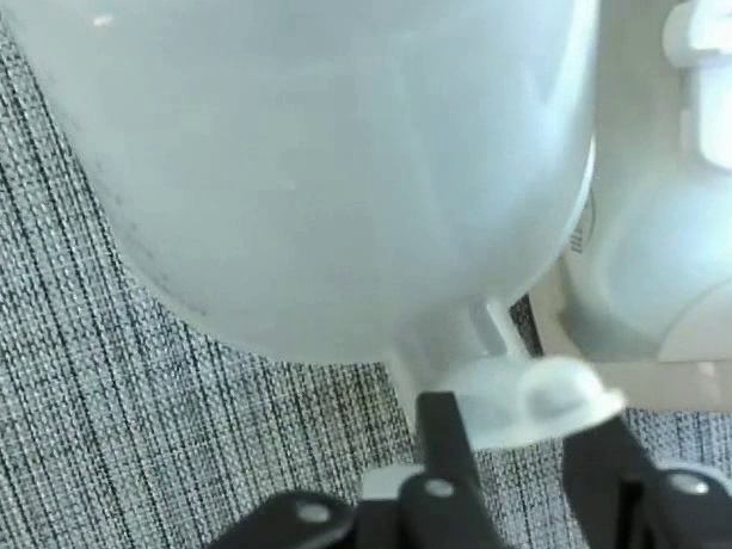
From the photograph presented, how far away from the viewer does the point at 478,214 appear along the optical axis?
16.9 cm

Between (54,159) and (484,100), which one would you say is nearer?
(484,100)

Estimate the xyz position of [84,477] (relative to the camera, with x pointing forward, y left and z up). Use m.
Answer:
(0.287, 0.094, -0.068)

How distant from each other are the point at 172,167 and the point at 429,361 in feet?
0.210

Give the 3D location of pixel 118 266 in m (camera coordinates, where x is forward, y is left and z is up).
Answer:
(0.277, 0.078, 0.002)

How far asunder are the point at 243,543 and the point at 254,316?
0.246 feet

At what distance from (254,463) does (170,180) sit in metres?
0.162

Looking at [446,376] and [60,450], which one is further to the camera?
[60,450]

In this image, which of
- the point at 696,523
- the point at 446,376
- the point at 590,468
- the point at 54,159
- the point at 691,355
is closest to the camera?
the point at 696,523

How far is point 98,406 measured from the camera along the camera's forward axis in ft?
0.932

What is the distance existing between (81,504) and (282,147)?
0.187 m

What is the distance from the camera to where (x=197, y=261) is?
17.2 cm

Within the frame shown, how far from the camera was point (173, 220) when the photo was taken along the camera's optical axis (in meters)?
0.166

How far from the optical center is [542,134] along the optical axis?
0.548 feet

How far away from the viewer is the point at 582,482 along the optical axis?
6.06 inches

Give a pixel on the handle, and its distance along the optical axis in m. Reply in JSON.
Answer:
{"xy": [534, 396], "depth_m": 0.163}

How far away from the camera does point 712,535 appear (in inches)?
4.27

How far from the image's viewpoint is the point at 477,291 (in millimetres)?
180
